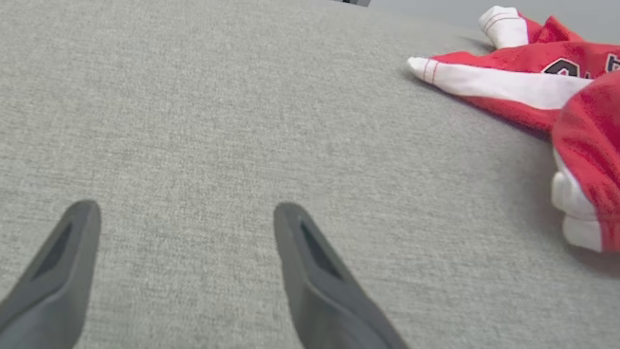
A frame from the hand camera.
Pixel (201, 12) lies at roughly 288 millimetres from the camera.
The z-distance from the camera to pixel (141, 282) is 137 millimetres.
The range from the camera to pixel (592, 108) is 217 millimetres.
